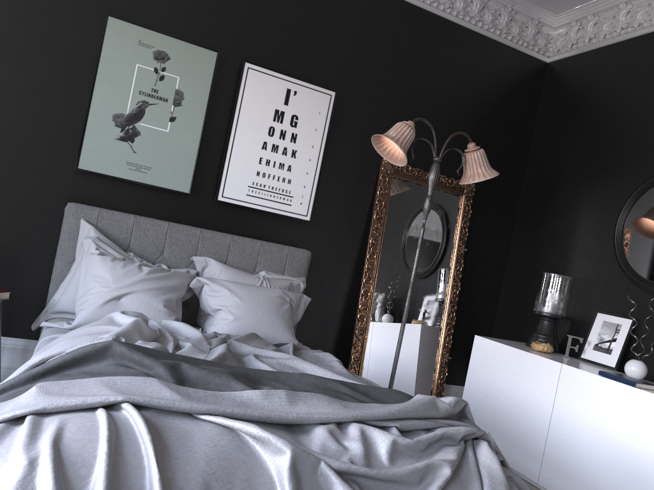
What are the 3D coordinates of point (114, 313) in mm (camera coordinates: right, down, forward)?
(-1091, 294, 2901)

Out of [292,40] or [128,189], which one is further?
[292,40]

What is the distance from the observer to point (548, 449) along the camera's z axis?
383 cm

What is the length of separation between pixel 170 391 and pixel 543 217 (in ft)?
13.5

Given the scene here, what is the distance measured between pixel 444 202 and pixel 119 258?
112 inches

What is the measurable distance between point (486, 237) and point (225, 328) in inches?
112

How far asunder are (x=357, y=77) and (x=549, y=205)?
6.78 feet

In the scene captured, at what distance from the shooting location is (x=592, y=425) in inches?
140

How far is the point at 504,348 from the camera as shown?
4.36 m

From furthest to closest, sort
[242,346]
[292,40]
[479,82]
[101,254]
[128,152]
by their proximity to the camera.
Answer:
[479,82] → [292,40] → [128,152] → [101,254] → [242,346]

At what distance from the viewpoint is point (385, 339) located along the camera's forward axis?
479 centimetres

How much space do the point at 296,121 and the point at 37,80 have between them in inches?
71.1

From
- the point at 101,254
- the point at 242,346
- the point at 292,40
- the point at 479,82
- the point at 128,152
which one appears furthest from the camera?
the point at 479,82

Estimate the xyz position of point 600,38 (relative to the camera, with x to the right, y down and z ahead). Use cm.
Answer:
(235, -187, 487)

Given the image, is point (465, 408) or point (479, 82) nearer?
point (465, 408)

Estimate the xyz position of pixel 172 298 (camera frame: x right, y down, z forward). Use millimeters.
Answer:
(-961, 261, 3514)

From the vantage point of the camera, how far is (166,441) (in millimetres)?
1727

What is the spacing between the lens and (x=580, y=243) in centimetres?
471

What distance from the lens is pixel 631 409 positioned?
11.0 feet

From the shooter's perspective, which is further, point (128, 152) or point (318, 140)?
point (318, 140)

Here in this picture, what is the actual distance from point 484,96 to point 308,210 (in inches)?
80.2

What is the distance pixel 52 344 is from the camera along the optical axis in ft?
8.46

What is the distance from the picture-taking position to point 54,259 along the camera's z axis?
386cm
